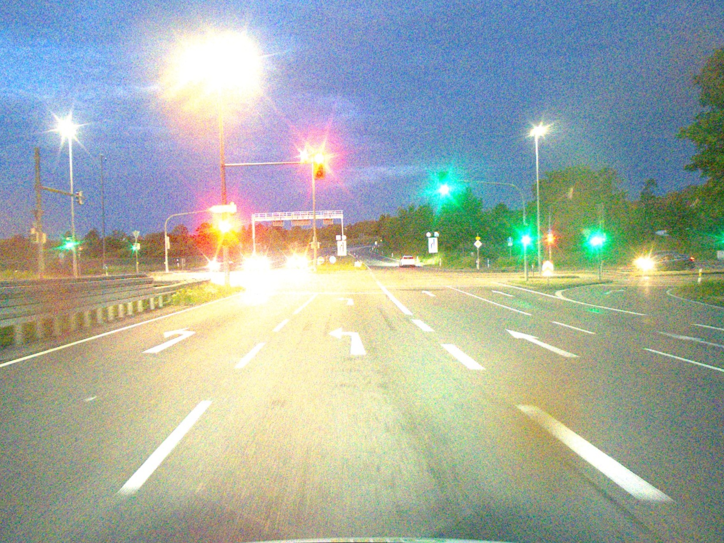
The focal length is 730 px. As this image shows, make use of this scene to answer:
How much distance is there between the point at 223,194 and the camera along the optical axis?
37.8m

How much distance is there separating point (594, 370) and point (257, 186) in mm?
29276

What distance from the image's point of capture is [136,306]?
2300 centimetres

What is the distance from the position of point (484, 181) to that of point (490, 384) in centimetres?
3717

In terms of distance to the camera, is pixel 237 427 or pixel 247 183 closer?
pixel 237 427

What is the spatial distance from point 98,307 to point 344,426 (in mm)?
12043

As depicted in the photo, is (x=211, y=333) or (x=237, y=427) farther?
(x=211, y=333)

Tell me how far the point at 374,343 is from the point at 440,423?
23.2 ft

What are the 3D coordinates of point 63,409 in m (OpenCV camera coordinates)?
(-3.11, 1.37, 7.55)

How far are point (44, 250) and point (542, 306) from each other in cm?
3172

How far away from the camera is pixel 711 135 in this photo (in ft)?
109

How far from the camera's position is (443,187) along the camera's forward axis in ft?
149

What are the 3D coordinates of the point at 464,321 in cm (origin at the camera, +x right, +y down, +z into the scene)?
(273, 127, 1967)

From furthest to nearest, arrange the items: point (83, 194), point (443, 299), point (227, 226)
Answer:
point (83, 194)
point (227, 226)
point (443, 299)

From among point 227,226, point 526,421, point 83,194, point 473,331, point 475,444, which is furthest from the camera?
point 83,194

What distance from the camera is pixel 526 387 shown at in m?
9.33

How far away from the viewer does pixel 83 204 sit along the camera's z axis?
173ft

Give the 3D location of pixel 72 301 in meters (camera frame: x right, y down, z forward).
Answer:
(-6.14, 0.60, 15.41)

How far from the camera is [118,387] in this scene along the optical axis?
885 cm

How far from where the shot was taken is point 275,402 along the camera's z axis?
8.07 meters

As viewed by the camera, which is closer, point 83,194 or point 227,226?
point 227,226

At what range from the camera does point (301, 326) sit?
1798cm

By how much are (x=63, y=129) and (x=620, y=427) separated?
5635 centimetres
